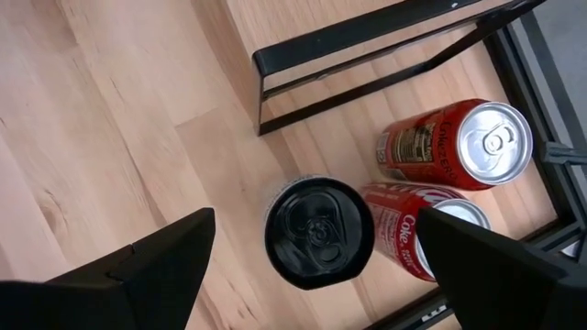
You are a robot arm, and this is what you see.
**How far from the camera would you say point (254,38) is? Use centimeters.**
29.7

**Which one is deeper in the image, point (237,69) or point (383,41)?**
point (237,69)

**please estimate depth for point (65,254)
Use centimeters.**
27.2

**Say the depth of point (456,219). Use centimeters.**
9.3

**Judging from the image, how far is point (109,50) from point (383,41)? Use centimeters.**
26.2

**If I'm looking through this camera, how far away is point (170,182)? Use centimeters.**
28.5

